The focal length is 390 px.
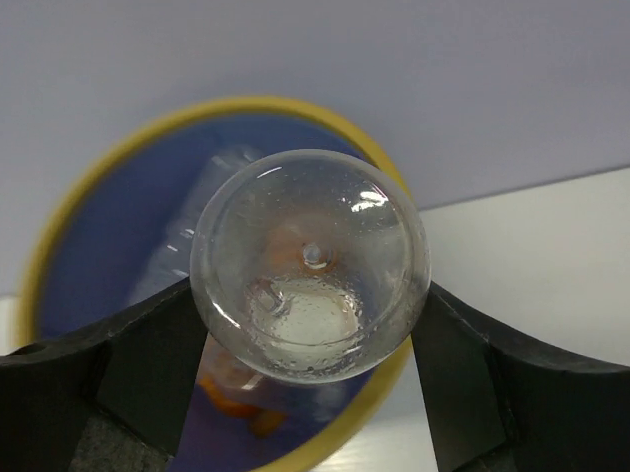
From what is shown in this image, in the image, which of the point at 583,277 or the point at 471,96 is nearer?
the point at 471,96

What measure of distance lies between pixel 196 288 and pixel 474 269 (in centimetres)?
41.9

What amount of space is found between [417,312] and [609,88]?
36.8 cm

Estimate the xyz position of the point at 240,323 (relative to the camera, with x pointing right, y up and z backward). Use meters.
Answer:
(-0.024, -0.029, -0.129)

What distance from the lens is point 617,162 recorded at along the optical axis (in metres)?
0.47

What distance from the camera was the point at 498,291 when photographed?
17.97 inches

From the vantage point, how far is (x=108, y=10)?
244mm

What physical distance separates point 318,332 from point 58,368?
8.1 centimetres

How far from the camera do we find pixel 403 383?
0.43 m

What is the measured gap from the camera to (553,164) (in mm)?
459

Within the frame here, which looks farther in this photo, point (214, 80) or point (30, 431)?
point (214, 80)

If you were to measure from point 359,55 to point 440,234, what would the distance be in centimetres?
28.0

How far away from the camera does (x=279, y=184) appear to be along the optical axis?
15.1 centimetres

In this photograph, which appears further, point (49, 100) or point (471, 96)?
point (471, 96)

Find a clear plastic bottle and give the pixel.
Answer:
(310, 265)

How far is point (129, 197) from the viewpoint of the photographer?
11.52 inches

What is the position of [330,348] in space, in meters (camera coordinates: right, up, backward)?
(0.005, -0.037, -0.129)

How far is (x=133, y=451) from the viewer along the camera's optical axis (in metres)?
0.09
